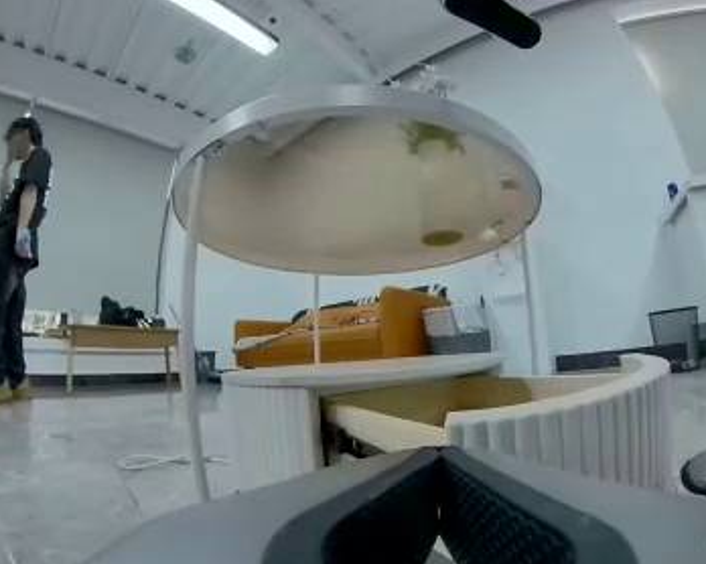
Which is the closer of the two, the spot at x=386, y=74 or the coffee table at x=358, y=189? The coffee table at x=358, y=189 is closer to the camera.
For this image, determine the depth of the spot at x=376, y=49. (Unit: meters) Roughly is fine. 2.54 m.
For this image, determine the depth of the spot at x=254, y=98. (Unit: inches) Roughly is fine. About 124 in from the camera.
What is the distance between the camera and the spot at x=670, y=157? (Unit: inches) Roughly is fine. 44 in, roughly.
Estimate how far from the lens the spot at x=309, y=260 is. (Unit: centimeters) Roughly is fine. 65 cm, roughly.
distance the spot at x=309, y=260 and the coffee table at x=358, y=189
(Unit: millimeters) About 278 mm apart.
